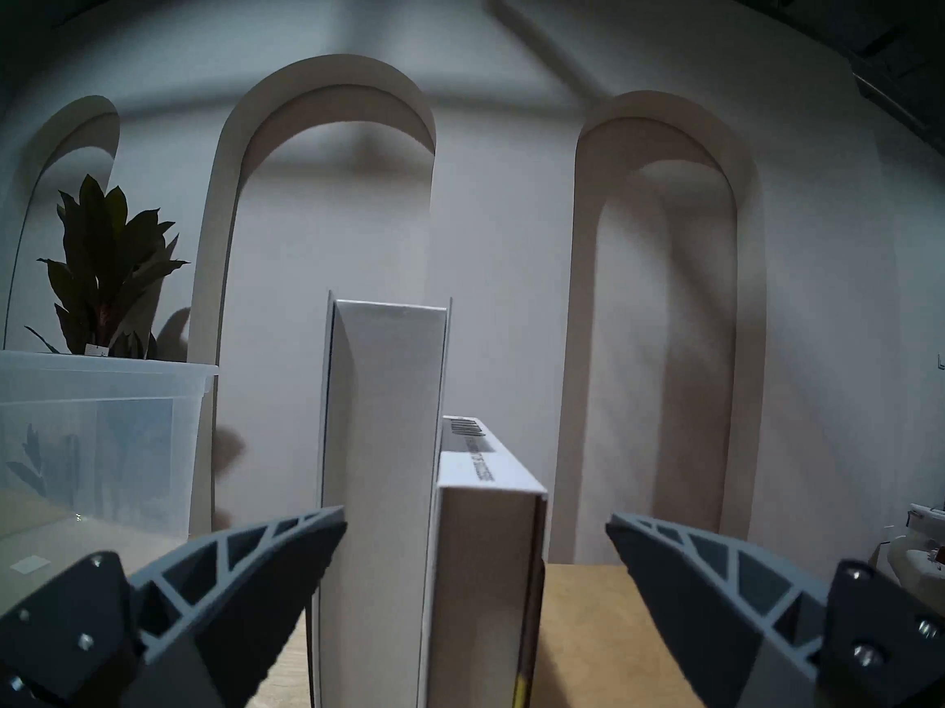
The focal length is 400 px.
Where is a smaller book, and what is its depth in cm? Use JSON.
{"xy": [480, 621], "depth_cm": 11.6}
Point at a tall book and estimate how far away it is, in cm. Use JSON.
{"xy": [383, 507], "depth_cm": 15.9}
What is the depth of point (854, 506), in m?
1.447
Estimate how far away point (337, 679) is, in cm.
16.1
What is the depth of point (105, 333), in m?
1.070
